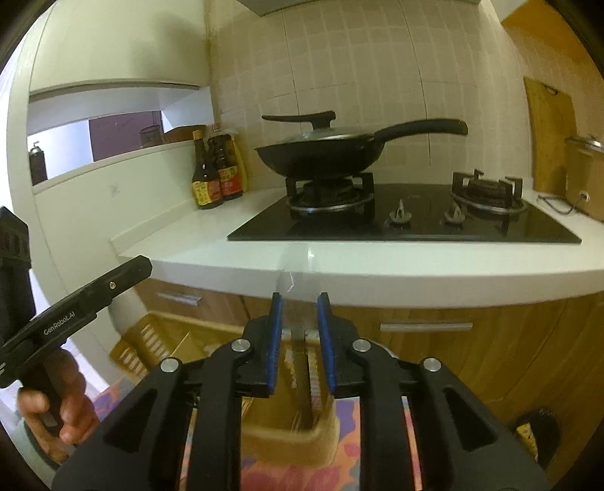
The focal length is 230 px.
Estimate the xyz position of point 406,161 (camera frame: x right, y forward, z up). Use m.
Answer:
(0.370, 0.712, 0.295)

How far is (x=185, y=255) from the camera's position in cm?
40.3

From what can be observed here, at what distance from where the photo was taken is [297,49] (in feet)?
2.072

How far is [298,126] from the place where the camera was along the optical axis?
78.0cm

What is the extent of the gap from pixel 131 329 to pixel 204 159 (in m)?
0.675

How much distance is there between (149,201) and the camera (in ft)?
1.930

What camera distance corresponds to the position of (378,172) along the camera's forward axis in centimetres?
76.5

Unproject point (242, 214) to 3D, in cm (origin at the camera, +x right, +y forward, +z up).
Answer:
(-15.3, 59.6, 8.2)

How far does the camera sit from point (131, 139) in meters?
1.030

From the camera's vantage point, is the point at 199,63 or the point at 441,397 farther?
the point at 199,63

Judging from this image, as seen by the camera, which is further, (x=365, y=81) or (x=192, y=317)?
(x=365, y=81)

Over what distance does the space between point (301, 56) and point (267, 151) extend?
0.541 metres

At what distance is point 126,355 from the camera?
0.151 meters

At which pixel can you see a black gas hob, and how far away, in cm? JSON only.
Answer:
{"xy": [415, 223], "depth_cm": 36.3}

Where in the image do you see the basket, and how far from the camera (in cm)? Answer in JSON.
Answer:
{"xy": [159, 340], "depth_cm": 18.8}

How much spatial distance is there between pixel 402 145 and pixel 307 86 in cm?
40.2

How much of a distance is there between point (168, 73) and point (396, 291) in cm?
94.0

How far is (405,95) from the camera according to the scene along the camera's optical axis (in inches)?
23.94

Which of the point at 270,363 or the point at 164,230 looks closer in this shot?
the point at 270,363

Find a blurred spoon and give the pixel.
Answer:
[298,340]
